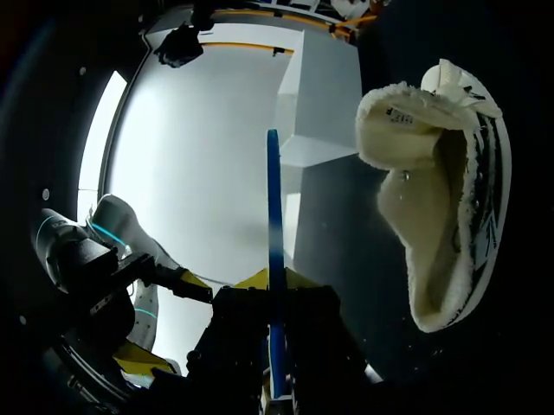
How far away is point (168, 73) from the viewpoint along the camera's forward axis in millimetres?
1300

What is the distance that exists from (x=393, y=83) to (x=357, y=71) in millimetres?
132

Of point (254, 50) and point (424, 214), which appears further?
point (254, 50)

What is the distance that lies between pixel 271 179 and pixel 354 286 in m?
0.289

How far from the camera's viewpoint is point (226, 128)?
4.792ft

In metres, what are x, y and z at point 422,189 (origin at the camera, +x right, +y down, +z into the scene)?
(0.121, -0.013, 0.116)

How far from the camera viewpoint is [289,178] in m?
1.561

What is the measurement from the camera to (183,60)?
919 mm

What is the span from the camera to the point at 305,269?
56.5cm

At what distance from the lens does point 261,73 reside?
144.4 centimetres

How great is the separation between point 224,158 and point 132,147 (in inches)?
39.57

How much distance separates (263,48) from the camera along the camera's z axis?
1.013 m

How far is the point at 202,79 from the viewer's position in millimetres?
1374

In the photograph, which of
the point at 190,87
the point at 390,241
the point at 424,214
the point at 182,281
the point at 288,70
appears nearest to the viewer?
the point at 424,214

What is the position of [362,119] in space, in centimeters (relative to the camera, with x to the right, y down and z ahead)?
(5.9, -6.0, 10.8)

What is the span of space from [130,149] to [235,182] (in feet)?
3.866

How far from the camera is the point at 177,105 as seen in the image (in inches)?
53.83

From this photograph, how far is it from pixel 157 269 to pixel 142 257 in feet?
0.084

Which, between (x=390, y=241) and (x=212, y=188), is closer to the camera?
(x=390, y=241)

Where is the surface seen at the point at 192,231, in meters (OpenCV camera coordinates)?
(-0.746, 0.228, 1.481)

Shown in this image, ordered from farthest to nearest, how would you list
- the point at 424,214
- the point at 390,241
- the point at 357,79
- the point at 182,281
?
the point at 357,79
the point at 390,241
the point at 182,281
the point at 424,214

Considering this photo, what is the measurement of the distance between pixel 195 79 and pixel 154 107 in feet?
1.628
